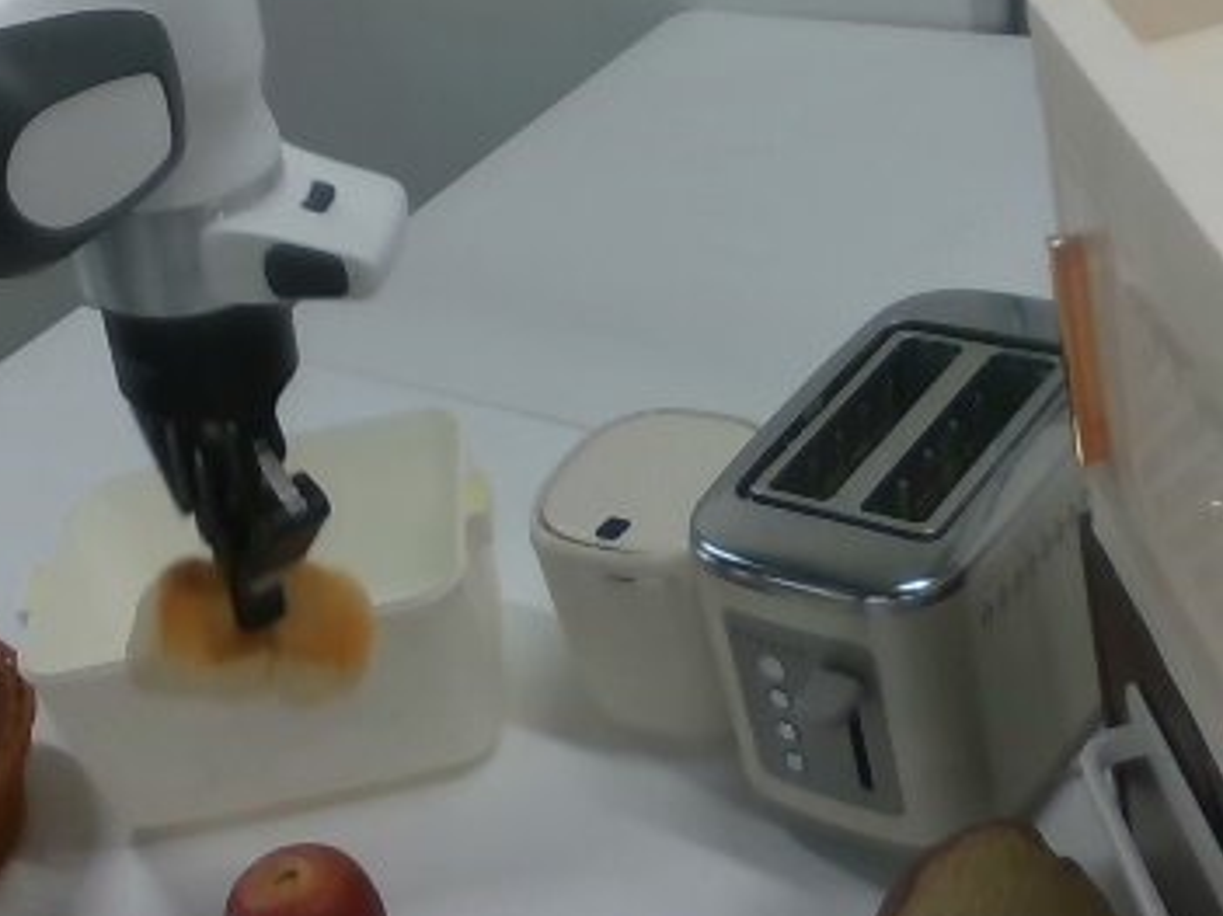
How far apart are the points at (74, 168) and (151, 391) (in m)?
0.151
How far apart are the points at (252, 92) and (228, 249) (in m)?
0.060
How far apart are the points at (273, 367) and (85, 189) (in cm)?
15.4
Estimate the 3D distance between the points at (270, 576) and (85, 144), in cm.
27.0
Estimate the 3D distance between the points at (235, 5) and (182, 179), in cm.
6.8
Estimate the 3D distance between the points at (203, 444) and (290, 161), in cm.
12.8
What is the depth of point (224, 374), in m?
0.844
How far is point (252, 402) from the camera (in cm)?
85.7
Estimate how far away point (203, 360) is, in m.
0.838
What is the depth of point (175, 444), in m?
0.898
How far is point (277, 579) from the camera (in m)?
0.933
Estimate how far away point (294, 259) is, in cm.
80.9
